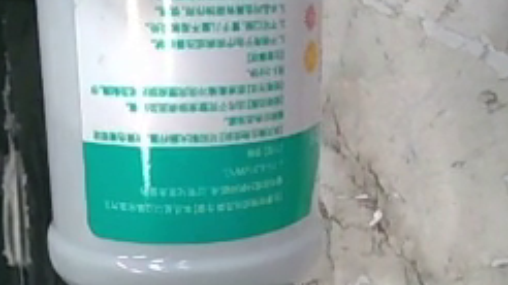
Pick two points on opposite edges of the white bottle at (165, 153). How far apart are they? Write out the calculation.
Real size: about 3.9 cm
Edge pixels: (51, 152), (317, 156)
Apparent size = sqrt((317 - 51)^2 + (156 - 152)^2) = 266 px
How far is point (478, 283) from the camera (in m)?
0.278
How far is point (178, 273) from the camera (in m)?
0.115
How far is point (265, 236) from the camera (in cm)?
11.8
